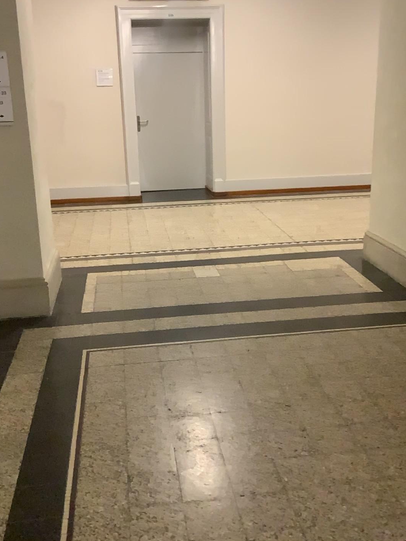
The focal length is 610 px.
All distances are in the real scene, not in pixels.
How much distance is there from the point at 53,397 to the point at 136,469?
774 millimetres

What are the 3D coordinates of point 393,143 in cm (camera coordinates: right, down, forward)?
(150, -100, 470)

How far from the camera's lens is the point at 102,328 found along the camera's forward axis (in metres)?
3.95

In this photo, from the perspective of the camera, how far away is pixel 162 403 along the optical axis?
304cm

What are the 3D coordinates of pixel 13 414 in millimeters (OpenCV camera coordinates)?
(-908, 689, 2959)

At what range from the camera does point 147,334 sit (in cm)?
386

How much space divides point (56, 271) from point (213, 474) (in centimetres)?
286

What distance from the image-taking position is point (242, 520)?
226 centimetres

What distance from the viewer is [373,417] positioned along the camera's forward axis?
9.40 feet

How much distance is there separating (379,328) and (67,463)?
213 centimetres

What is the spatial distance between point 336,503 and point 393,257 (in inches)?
111

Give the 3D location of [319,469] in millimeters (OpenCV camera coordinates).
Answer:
(473, 805, 2520)

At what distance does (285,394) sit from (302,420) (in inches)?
9.7

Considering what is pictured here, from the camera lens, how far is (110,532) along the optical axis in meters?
2.21

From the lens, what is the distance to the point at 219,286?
15.3 feet

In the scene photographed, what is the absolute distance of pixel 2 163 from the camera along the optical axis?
3890mm

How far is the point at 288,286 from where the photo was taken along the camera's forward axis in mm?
4625
